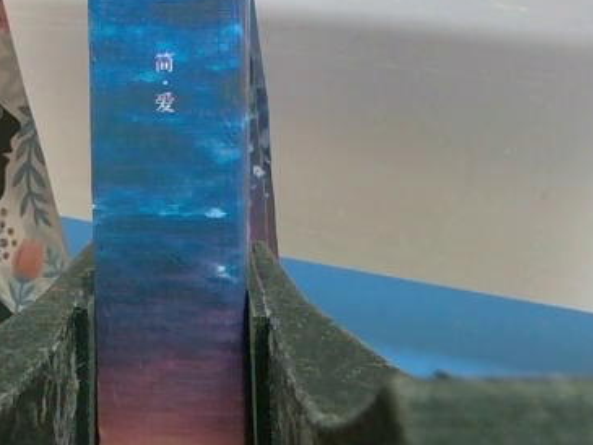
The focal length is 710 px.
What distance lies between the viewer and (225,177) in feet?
0.347

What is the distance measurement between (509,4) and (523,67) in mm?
38

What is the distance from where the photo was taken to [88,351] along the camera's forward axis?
0.317 feet

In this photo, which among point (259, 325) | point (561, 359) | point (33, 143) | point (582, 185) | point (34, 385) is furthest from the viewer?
point (582, 185)

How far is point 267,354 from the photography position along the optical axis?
93 mm

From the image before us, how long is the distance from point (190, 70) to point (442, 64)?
34.9 centimetres

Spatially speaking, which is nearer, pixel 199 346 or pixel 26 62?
pixel 199 346

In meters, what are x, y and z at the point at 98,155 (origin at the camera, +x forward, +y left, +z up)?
(0.105, 0.031, 0.010)

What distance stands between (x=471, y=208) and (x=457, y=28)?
116 mm

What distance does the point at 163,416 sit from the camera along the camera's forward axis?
0.108 metres

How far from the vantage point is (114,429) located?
0.108 m

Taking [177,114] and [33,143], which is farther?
[33,143]

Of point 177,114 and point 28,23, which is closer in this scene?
point 177,114

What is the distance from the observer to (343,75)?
1.444 feet

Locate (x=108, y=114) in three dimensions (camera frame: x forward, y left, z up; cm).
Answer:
(10.5, 2.9, 1.7)

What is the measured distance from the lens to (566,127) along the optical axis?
43.8 centimetres

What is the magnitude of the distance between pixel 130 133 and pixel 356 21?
0.343 meters

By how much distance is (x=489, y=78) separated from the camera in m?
0.430

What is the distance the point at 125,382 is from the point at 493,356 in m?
0.257

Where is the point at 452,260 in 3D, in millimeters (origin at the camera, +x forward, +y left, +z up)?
(483, -101, -24)

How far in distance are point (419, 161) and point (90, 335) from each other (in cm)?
37.8

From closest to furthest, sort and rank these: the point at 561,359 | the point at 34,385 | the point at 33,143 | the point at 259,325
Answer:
the point at 34,385, the point at 259,325, the point at 33,143, the point at 561,359

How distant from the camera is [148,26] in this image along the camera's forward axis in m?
0.104
